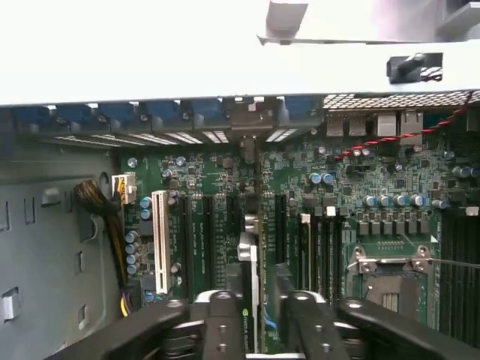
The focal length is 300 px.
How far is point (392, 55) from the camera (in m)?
0.10
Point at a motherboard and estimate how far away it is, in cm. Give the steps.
Location: (334, 208)
Edge pixels: (127, 260), (441, 212)
Apparent span = sqrt((441 - 127)**2 + (260 - 212)**2) = 318 px
Actual span ~ 27.4 cm
Depth = focal length * actual span / apparent span = 300 * 27.4 / 318 = 25.8 cm
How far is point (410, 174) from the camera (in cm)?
25.1
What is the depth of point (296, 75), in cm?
10.0
